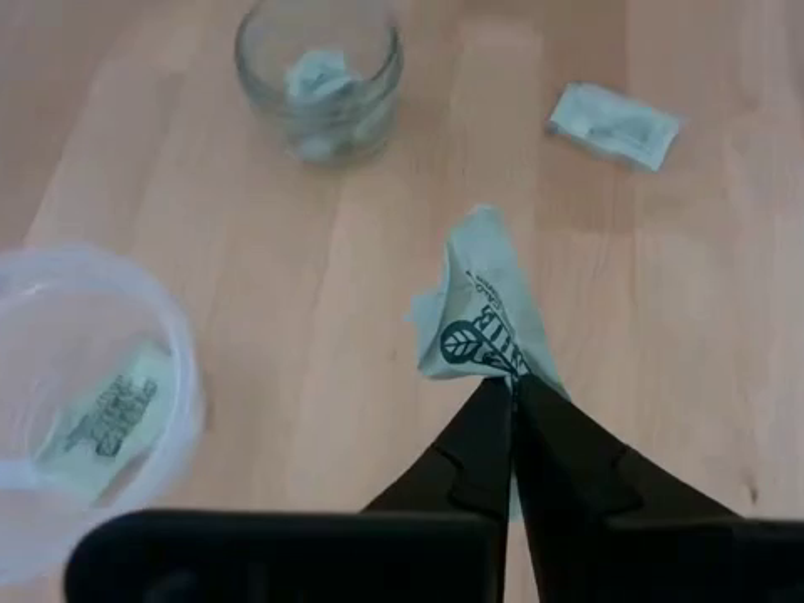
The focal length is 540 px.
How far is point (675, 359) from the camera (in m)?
0.235
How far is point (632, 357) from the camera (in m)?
0.235
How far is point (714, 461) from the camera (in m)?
0.220
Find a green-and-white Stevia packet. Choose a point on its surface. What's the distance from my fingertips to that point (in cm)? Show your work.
Where the fingertips would meet: pixel (492, 402), depth ≈ 11.0 cm
Green-and-white Stevia packet: pixel (479, 319), depth ≈ 10.8 cm
Ahead = object depth - fingertip depth = 10.8 - 11.0 = -0.2 cm
Right of the fingertips ≈ -0.3 cm
Down from the fingertips ≈ -1.7 cm
Distance = √(ahead² + right² + down²) = √((-0.2)² + (-0.3)² + (-1.7)²) = 1.7 cm
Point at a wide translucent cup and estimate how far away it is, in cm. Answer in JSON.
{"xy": [42, 394], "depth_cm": 21.6}
